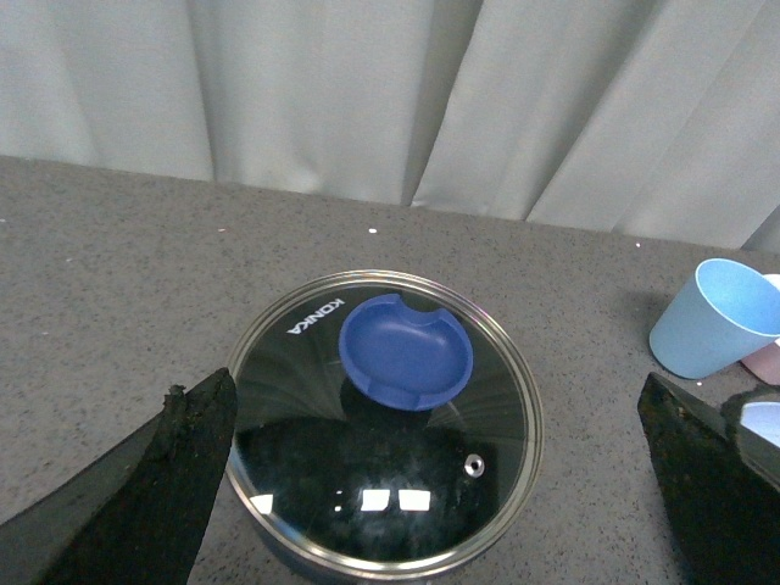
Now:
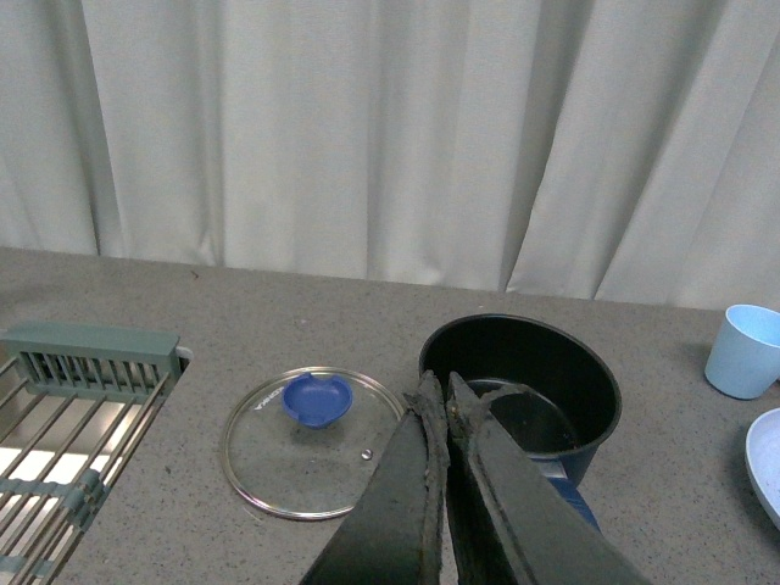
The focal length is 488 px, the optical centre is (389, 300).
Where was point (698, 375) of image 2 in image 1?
[641, 343]
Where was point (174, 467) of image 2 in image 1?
out of view
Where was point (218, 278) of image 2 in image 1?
out of view
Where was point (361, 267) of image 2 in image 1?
[202, 162]
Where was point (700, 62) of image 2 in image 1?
out of view
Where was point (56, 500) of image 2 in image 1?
out of view
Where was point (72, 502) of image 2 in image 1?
out of view
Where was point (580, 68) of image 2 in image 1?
out of view
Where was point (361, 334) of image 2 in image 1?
[186, 278]
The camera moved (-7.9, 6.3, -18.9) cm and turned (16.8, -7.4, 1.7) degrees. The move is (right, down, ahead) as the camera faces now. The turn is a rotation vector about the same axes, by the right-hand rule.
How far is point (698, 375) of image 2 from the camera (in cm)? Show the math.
Same point in image 1: (641, 343)
Lens distortion: small
Without the rotation = (641, 343) rotated by (-16.8, 7.4, -1.7) degrees = (754, 496)
Disparity in y = 496 - 375 = 121 px
Pixels from centre = 496 - 300 = 196 px
Depth = (focal length * move down - pixels from centre * move ahead) / disparity = (488 * 6.3 - 196 * (-18.9)) / 121 = (3074.4 - (-3704.4)) / 121 = 6778.8 / 121 = 56.0 cm
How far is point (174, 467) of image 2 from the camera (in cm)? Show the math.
Same point in image 1: out of view, so can't triangulate
Estimated depth: about 42.3 cm
